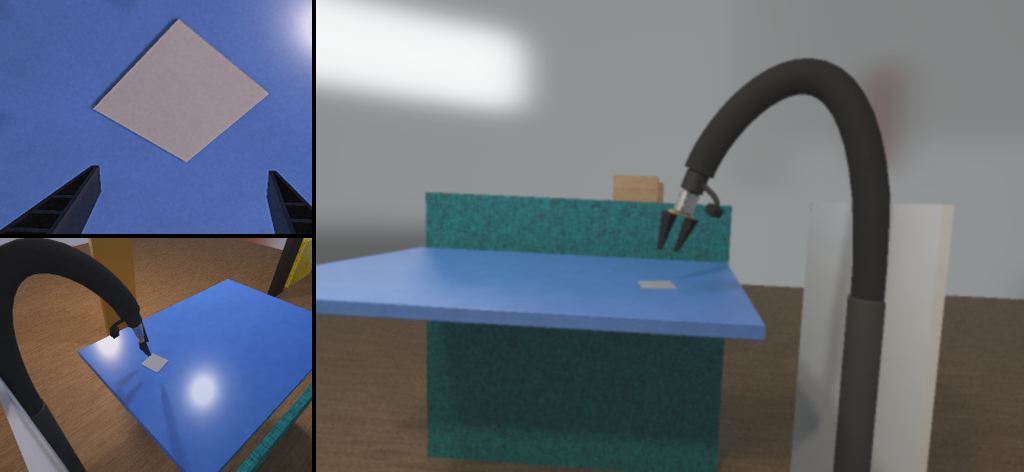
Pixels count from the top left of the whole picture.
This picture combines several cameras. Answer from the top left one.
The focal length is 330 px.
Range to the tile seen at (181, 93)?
227 mm.
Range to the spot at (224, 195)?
303 mm.
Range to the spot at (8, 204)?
301 mm.
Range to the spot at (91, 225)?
324 mm.
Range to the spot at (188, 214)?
319 mm.
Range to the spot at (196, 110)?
237 mm.
